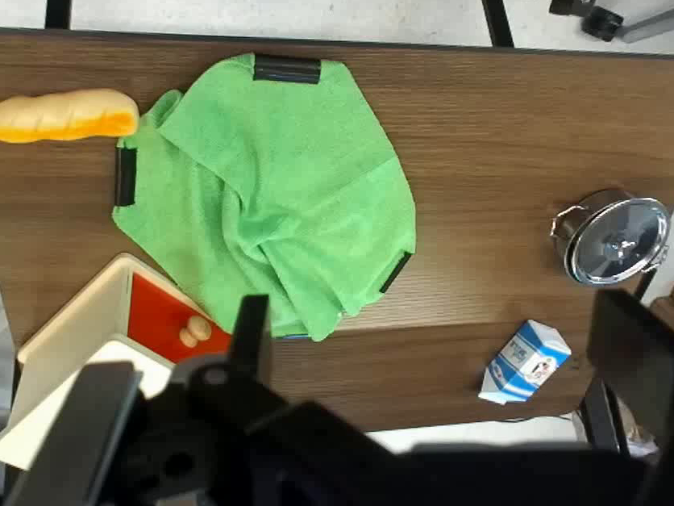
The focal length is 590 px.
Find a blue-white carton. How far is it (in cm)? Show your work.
Position in the image: (526, 361)
Edge pixels: (501, 348), (541, 386)
Size in pixels = sqrt((541 - 501)**2 + (386 - 348)**2) = 55 px
Real size ~ 5.9 cm
Distance from the camera = focal length * real size / size in pixels = 590 * 5.9 / 55 = 63.3 cm
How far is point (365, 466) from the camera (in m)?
0.083
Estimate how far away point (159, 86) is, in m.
0.429
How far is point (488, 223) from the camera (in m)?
0.560
